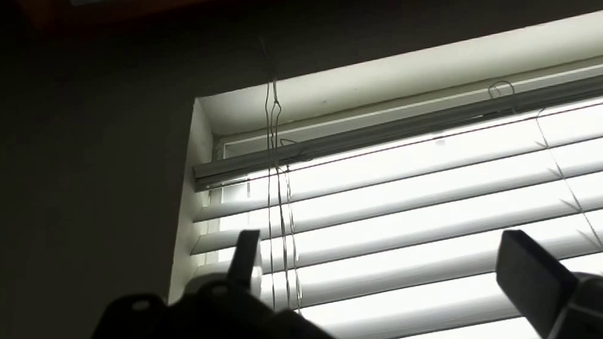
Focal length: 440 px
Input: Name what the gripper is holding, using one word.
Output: Nothing
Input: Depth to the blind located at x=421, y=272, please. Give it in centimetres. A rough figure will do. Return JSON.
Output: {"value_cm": 41}
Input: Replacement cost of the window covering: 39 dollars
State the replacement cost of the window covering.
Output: 39 dollars
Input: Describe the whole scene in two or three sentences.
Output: The camera looks up at a recessed window covered by pale horizontal blinds, with bright light coming through the slats. Thin cords hang down in front of the blinds, and the surrounding wall is in deep shadow. Dark gripper parts show at the bottom and right edges of the view.
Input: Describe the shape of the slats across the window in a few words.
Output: Long, thin, flat strips
